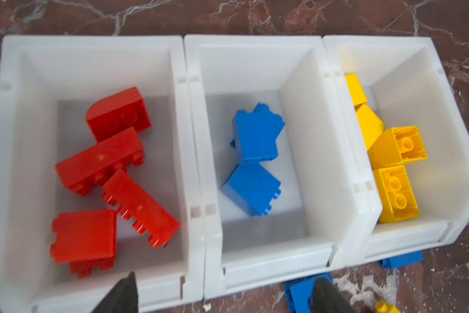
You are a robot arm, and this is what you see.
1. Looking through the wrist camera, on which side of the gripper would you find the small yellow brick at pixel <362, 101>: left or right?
Right
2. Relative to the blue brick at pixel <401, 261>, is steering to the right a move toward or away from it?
Toward
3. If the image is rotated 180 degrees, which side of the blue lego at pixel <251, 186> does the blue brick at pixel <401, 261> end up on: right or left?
Left
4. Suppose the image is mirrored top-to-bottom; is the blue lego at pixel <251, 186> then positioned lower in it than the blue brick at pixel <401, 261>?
Yes
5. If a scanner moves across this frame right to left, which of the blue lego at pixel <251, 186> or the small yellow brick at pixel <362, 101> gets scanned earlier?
The small yellow brick
